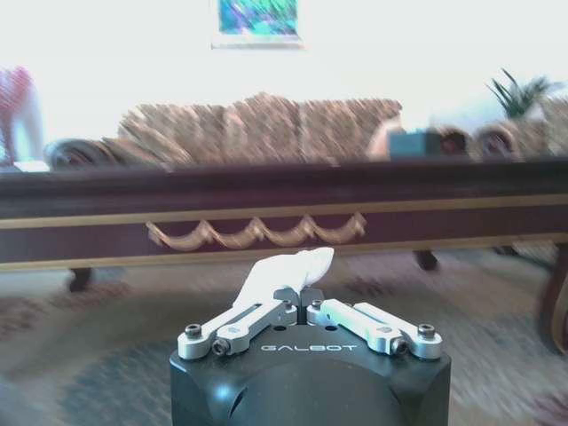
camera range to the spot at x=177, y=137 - 2.37 meters
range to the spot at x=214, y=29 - 2.60 meters
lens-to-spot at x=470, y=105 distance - 2.82 meters
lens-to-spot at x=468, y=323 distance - 1.05 meters
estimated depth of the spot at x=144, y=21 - 2.55 meters
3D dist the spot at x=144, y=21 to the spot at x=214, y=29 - 0.52 meters
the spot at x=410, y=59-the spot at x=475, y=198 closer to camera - the spot at x=475, y=198
